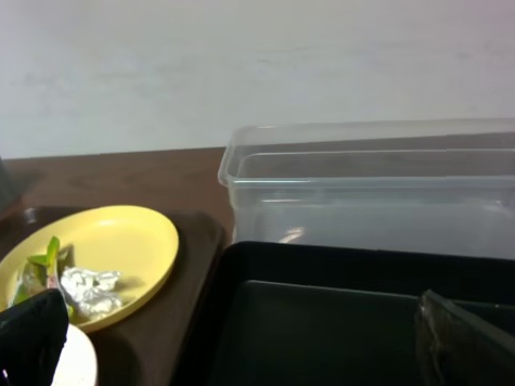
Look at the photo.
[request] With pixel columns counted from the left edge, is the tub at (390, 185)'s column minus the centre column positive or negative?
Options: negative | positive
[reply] positive
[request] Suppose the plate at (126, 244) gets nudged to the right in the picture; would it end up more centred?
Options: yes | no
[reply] yes
